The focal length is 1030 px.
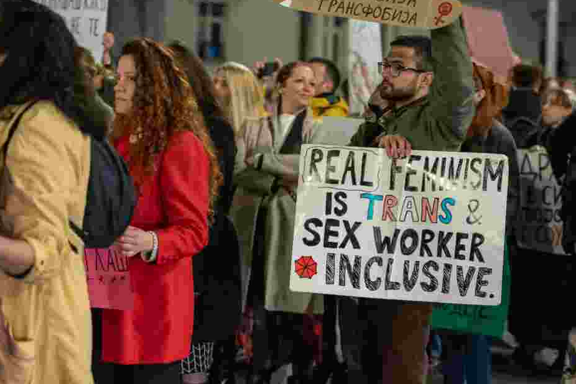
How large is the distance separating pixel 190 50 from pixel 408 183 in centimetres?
131

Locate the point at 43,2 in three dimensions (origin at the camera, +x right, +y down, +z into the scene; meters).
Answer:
(-1.01, -0.78, 4.25)

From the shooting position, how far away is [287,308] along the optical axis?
5959 mm

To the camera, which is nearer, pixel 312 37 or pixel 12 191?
pixel 12 191

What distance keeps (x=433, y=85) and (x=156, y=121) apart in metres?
1.36

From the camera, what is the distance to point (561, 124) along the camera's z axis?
7029mm

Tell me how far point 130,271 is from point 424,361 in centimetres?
162

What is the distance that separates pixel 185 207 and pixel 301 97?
2.80 meters

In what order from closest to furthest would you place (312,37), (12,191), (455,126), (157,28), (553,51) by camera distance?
1. (12,191)
2. (455,126)
3. (157,28)
4. (312,37)
5. (553,51)

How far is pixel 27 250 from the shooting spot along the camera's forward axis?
287 cm

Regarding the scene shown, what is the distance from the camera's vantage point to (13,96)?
3.00 metres

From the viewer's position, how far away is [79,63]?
3.13 m

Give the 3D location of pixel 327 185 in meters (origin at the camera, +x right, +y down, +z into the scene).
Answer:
(0.18, -0.03, 4.64)

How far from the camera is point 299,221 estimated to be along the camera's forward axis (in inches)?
183

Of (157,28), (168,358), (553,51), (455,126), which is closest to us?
(168,358)

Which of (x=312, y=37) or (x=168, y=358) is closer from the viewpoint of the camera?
(x=168, y=358)

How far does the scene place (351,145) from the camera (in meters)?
5.19

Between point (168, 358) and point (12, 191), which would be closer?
point (12, 191)

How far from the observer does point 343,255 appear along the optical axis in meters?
4.62

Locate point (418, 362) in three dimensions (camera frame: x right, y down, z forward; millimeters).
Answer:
(601, 784, 4710)

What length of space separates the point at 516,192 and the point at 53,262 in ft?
13.2

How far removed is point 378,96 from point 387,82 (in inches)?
19.4

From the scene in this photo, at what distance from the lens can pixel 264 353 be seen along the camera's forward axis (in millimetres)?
6441
